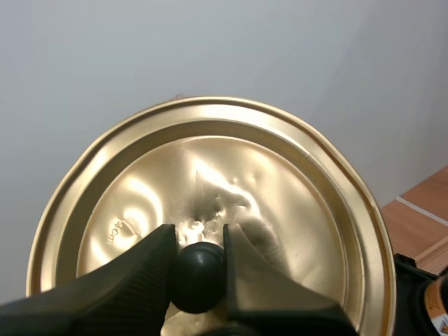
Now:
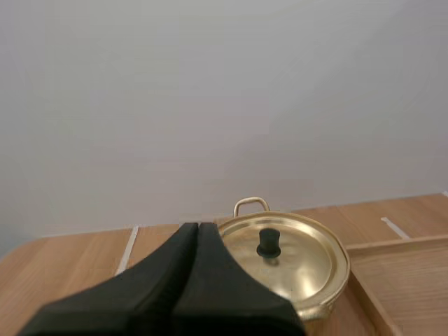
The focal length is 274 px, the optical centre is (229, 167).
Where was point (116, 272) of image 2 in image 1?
out of view
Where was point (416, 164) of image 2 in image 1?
[371, 190]
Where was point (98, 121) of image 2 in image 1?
hidden
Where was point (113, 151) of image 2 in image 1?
hidden
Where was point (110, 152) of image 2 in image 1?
hidden
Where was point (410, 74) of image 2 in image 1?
[344, 138]
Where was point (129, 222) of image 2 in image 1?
out of view
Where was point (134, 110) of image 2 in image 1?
hidden
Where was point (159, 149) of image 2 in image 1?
hidden
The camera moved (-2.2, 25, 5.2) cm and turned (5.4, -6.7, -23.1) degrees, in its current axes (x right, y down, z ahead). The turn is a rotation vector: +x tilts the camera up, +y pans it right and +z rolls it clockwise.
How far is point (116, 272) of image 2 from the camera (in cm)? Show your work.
In image 1: out of view, so can't triangulate
Estimated depth ≈ 40.5 cm
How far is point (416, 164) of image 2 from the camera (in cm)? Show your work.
In image 1: (371, 190)
Lens distortion: small
Corrected for the turn = (371, 190) rotated by (-5.4, 6.7, 23.1) degrees = (389, 284)
Parallax in y = 284 - 164 = 120 px
Pixels from centre = 284 - 167 = 117 px
Depth = (focal length · move down - pixels from centre · move ahead) / parallax = (274 · 25 - 117 · 5.2) / 120 = (6850 - 608.4) / 120 = 6241.6 / 120 = 52.0 cm
